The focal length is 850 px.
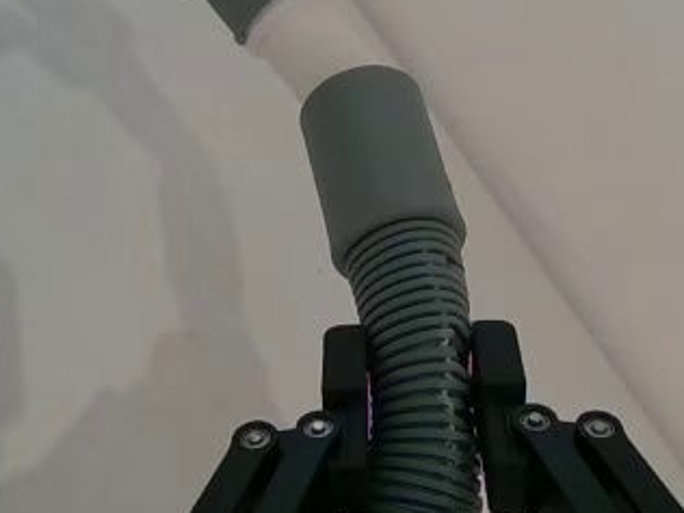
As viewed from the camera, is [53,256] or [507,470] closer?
[507,470]

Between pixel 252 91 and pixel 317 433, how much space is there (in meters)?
0.18

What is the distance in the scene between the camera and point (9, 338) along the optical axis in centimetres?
21.3

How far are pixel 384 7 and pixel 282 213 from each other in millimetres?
197

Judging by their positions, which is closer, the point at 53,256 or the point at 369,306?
the point at 369,306

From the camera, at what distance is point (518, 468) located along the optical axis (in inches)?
5.67

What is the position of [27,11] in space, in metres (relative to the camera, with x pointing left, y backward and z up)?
(0.097, -0.268, 0.076)

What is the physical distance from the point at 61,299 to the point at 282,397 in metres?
0.07

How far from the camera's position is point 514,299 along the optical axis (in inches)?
14.29

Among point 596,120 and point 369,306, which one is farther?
point 596,120

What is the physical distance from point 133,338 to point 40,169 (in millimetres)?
55

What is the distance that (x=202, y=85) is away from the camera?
0.29 meters

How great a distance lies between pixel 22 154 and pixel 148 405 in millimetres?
80

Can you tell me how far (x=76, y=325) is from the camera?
0.737ft

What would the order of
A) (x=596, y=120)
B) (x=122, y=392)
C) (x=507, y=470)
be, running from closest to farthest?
(x=507, y=470), (x=122, y=392), (x=596, y=120)

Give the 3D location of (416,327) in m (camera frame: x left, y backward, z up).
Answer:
(-0.014, -0.159, -0.013)

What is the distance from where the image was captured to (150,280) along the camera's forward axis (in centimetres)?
24.3

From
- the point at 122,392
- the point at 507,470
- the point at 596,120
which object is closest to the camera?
the point at 507,470

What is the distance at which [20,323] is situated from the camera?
8.54 inches

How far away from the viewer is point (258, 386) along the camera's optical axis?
24.5 cm

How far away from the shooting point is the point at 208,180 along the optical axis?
0.895 feet

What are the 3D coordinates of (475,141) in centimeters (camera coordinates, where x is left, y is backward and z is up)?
(-6.8, -42.9, 5.8)

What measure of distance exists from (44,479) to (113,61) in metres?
0.14
